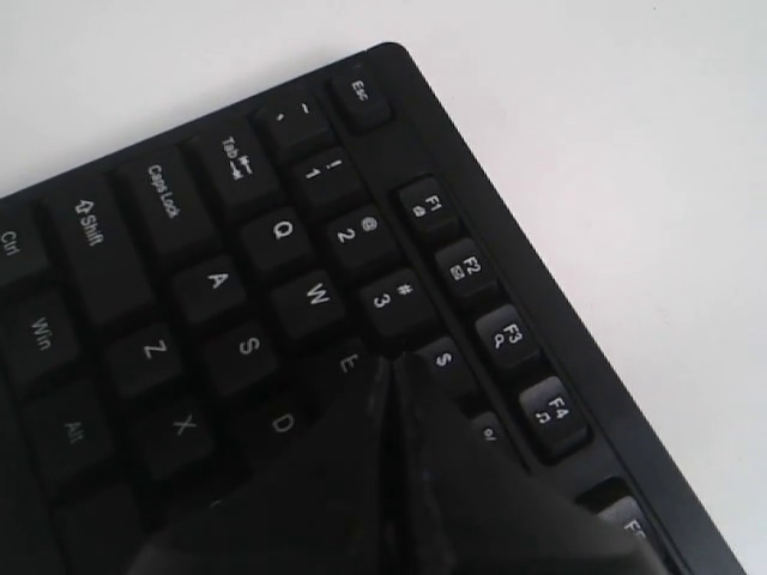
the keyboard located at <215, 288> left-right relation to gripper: left
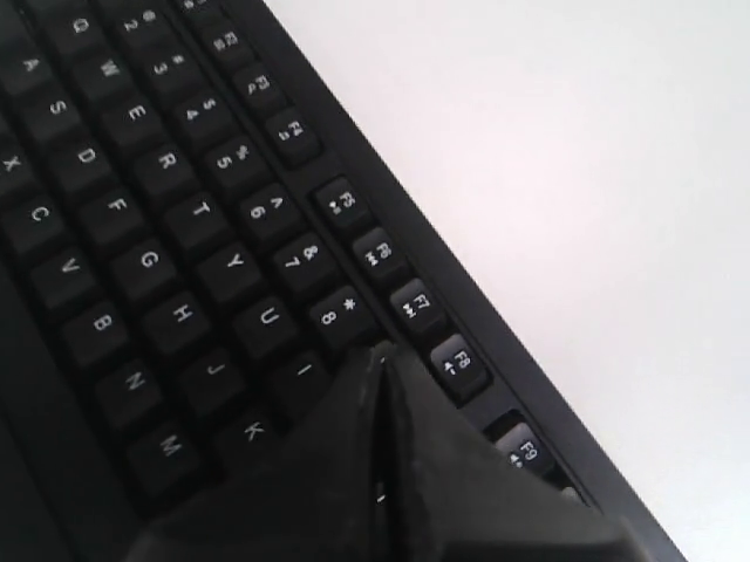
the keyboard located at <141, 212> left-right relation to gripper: left
